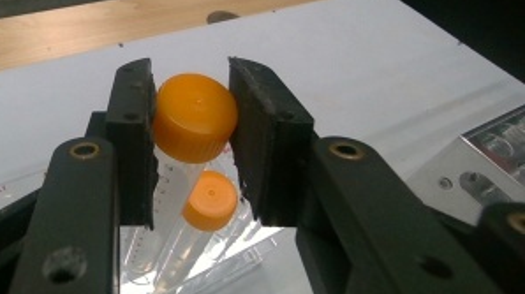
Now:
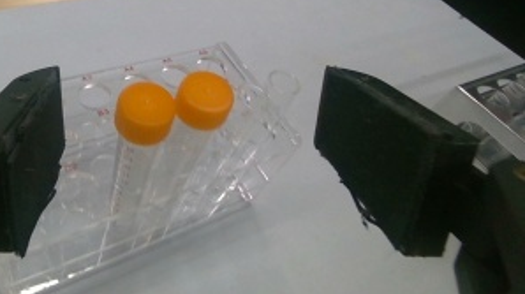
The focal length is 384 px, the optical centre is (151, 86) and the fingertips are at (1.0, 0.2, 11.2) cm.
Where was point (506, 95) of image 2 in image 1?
[509, 143]
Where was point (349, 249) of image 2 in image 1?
out of view
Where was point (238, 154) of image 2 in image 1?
[244, 229]
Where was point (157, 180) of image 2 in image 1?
[164, 262]
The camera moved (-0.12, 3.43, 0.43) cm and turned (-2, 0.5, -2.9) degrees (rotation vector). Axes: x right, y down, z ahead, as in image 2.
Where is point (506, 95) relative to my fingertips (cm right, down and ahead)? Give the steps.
Match in image 1: (509, 143)
Lens distortion: small
With the camera's turn undone = (509, 143) rotated by (2, -0.5, 2.9) degrees = (498, 147)
Disparity in y = 147 - 95 = 52 px
Pixels from centre = 147 - 86 = 61 px
Depth = (focal length * move down - pixels from centre * move ahead) / disparity = (384 * 3.43 - 61 * 0.43) / 52 = (1317.12 - 26.23) / 52 = 1290.89 / 52 = 24.8 cm
Right of the camera ≈ 23.2 cm
Down from the camera ≈ 0.6 cm
Offset = (right, down, depth) - fingertips = (23.2, 0.6, 24.8) - (1.0, 0.2, 11.2) = (22.2, 0.4, 13.6) cm
Between the fingers? no
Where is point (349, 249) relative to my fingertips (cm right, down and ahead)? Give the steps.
Match in image 1: out of view, so can't triangulate
Depth by eye ≈ 23.9 cm
Right of the camera ≈ 12.5 cm
Down from the camera ≈ 10.2 cm
Offset = (right, down, depth) - fingertips = (12.5, 10.2, 23.9) - (1.0, 0.2, 11.2) = (11.5, 10.0, 12.7) cm
Between the fingers? no
